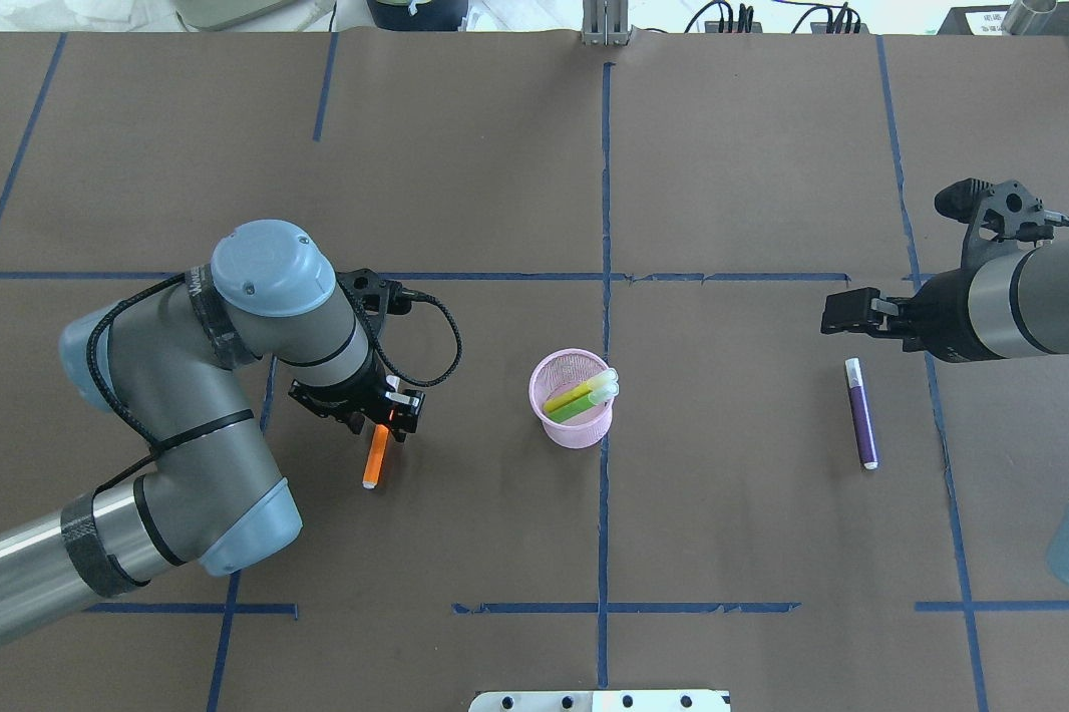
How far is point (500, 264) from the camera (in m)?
0.90
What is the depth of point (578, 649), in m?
0.74
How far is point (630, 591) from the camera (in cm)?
76.2
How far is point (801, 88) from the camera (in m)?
1.01
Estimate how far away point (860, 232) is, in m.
0.93
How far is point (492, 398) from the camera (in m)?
0.84
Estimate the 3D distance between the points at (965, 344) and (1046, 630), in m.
0.43
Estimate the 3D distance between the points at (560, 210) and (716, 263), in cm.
21.9
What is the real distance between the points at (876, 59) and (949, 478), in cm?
61.6
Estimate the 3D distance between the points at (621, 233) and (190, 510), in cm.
58.6
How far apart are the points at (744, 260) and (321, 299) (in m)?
0.54
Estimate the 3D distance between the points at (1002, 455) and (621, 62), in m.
0.73
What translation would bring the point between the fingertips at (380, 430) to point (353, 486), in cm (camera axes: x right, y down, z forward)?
-2.7, 6.3, -1.2
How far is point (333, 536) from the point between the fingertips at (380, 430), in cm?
12.6
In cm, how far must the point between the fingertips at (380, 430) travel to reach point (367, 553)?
13.6
